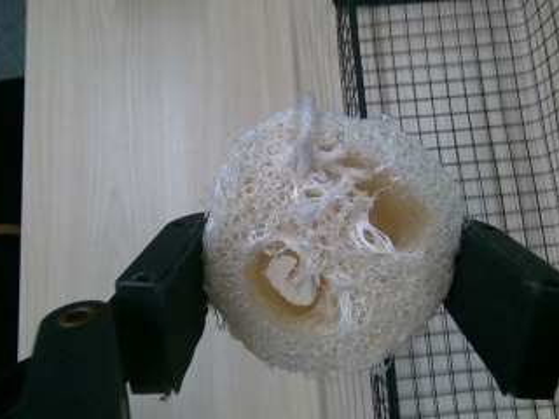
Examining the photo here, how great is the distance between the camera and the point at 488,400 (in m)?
0.249

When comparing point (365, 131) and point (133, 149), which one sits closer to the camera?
point (365, 131)

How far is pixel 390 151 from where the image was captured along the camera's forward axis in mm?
68

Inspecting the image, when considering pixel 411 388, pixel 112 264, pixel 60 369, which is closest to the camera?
pixel 60 369

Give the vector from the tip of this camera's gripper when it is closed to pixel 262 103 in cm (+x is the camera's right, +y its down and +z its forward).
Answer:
(-2.4, -8.7, 17.7)

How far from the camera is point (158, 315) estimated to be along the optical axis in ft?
0.215

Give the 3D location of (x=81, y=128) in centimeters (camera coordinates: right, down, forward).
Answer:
(-15.2, -6.2, 29.4)

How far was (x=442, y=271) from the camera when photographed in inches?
2.88

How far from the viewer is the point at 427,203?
2.75 inches

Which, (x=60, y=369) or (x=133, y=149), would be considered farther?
(x=133, y=149)

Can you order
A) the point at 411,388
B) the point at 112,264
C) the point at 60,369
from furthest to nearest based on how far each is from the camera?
the point at 112,264, the point at 411,388, the point at 60,369

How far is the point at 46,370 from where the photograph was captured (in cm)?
5.2

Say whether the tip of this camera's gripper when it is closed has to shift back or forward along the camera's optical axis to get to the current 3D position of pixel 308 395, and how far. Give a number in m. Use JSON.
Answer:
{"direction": "forward", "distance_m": 0.144}

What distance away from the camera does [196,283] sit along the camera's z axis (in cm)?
8.1

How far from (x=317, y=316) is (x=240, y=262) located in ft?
0.059

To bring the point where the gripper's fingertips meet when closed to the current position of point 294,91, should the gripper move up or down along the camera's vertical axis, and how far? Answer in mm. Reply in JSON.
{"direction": "up", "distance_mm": 97}

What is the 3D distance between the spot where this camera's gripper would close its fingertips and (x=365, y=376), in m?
0.186

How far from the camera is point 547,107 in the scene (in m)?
0.277

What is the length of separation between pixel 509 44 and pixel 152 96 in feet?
0.913

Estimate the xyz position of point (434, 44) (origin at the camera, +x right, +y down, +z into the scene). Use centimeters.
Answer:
(12.0, -12.8, 29.0)

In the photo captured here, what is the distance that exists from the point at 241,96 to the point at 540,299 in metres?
0.261

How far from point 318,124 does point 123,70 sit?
281 mm

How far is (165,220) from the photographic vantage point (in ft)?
0.917

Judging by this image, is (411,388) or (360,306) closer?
(360,306)

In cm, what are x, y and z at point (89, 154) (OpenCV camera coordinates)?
(-14.3, -4.2, 29.0)

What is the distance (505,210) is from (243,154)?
0.853ft
